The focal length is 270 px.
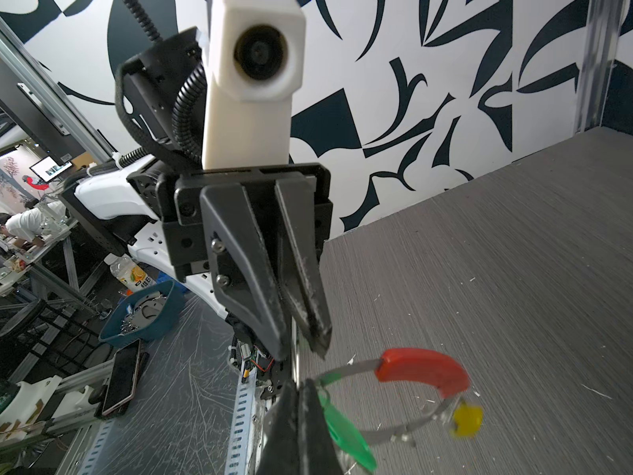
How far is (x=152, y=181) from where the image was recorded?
24.9 cm

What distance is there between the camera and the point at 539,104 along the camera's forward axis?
2.077ft

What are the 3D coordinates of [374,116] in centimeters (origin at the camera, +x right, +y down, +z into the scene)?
(12.8, -25.8, 61.7)

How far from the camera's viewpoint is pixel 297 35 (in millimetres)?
99

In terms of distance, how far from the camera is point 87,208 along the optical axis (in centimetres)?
37.4

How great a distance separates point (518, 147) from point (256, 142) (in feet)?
2.52

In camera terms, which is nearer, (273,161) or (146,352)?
(273,161)

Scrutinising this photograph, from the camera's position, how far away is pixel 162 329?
69.6cm

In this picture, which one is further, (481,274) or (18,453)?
(18,453)

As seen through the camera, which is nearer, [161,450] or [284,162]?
[284,162]

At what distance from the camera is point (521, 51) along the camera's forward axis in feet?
1.88

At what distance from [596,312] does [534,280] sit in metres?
0.07

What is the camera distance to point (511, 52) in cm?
57.1

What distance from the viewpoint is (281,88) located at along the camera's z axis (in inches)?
4.37

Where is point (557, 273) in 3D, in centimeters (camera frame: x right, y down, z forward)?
(36.0, 5.0, 42.8)

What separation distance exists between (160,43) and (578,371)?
517 mm

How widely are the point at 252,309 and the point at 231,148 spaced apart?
0.08 metres

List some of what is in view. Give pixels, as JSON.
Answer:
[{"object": "keyring", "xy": [400, 432]}, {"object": "yellow key", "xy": [467, 420]}, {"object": "red sleeve", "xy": [423, 368]}, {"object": "green key", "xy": [346, 436]}]
